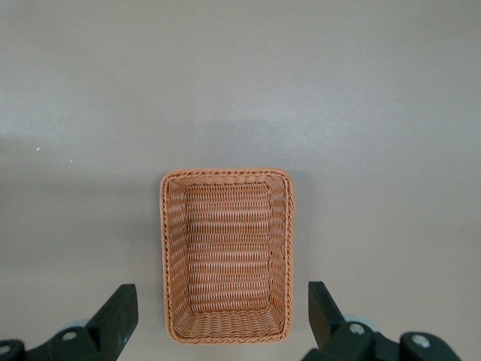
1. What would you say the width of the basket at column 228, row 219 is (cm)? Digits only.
24.0
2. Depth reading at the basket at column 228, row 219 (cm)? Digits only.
58.7
